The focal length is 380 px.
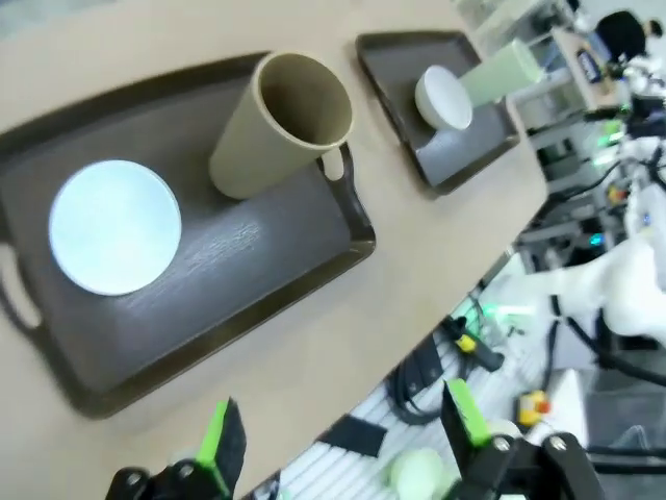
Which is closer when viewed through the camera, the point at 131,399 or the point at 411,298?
the point at 131,399

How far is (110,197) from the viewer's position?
0.997 ft

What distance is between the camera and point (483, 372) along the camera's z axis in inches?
34.51

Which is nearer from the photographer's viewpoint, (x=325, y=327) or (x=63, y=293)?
(x=63, y=293)

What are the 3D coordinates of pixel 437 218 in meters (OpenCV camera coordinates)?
(0.193, -0.070, 0.647)

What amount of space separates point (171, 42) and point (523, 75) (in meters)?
0.561

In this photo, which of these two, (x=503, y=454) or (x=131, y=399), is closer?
(x=503, y=454)

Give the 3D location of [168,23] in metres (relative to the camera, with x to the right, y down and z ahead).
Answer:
(-0.200, -0.292, 0.379)

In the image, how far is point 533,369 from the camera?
1010 millimetres

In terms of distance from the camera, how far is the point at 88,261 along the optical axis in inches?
11.06

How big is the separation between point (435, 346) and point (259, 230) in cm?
49.3

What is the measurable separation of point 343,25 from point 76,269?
1.855ft

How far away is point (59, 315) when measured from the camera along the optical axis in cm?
28.2

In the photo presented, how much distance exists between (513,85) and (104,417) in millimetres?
774

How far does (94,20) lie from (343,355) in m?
0.528

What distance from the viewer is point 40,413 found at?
0.837 feet

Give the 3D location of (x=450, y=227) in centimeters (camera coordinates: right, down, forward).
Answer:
(22.4, -5.5, 66.8)

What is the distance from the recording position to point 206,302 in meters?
0.376

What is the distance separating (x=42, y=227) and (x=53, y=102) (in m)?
0.132

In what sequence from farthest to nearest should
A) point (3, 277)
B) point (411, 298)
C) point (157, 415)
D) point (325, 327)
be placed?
point (411, 298) > point (325, 327) > point (157, 415) > point (3, 277)

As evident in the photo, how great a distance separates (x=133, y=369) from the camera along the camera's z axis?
0.319 meters

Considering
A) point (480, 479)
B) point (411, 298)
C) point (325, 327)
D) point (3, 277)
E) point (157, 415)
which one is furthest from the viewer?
point (411, 298)

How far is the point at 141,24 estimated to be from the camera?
1.168ft
